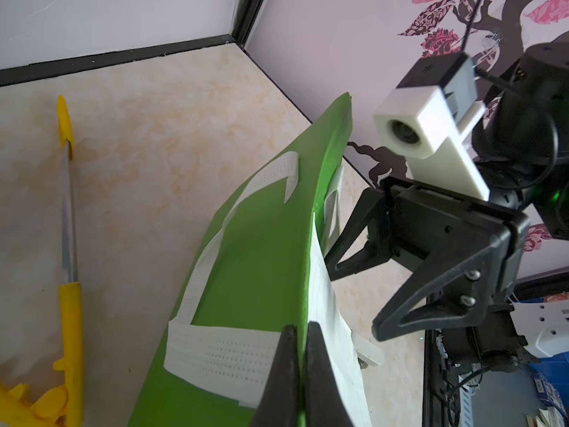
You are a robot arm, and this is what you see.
(1) Can you tell how far pixel (104, 105) is from the camera? I need it in centimetres. Format: JSON
Solution: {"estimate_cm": 33.6}
(2) Can you estimate how far pixel (113, 286) is from pixel (141, 343)? I need it in centimetres. Format: JSON
Solution: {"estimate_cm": 6.1}
(3) Figure out whether pixel (346, 35) or pixel (98, 398) is nearer the camera. Format: JSON
Solution: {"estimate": "pixel (98, 398)"}
(4) Give me the range from the camera to pixel (141, 343). I need it in centimetres. Format: JSON
Solution: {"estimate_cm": 24.7}
(5) Estimate the distance from the camera to pixel (494, 349). I need it in centimetres. Format: JSON
Solution: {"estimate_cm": 39.6}
(6) Depth reading at pixel (375, 19)? I need it in centimetres. Format: JSON
Solution: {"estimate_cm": 51.3}
(7) Tell me how far it is between pixel (104, 105) and pixel (494, 349). I need it in centimetres. Format: JSON
Solution: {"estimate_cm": 70.7}
